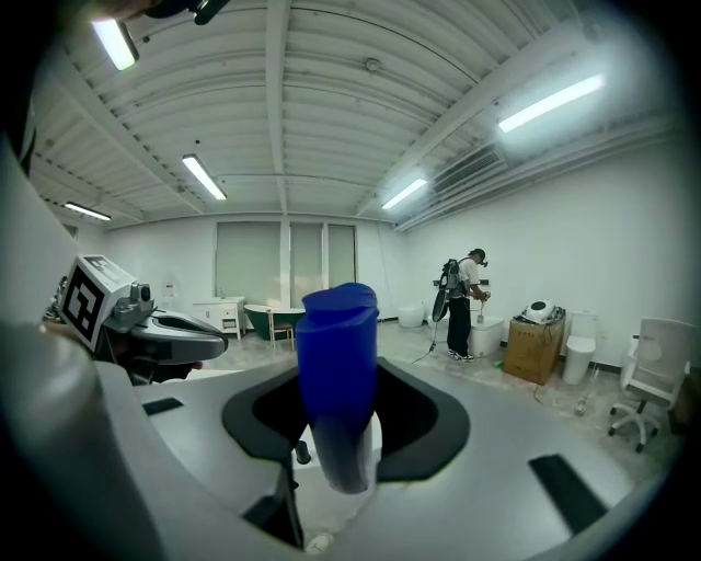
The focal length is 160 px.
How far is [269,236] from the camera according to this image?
12.111 ft

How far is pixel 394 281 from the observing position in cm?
453.5

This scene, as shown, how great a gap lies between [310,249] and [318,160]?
85.75 inches

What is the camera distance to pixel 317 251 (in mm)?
4061

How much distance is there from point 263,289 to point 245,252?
98.5cm

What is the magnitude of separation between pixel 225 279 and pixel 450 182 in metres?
5.03

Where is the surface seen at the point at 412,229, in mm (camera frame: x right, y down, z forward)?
(1729, -1362, 4390)

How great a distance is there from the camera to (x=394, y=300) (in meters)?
4.52

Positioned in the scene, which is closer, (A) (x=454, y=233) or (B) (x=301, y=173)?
(B) (x=301, y=173)

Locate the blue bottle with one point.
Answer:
(337, 373)

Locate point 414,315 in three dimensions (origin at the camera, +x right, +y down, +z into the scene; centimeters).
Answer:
(150.8, 87.8, 372.2)

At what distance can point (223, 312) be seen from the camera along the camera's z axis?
111.62 inches

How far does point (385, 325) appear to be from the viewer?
4.02 meters

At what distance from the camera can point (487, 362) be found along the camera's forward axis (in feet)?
5.85

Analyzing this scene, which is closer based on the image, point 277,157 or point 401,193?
point 277,157

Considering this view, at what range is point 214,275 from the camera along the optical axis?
321.3 centimetres

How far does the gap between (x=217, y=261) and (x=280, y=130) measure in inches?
127.85
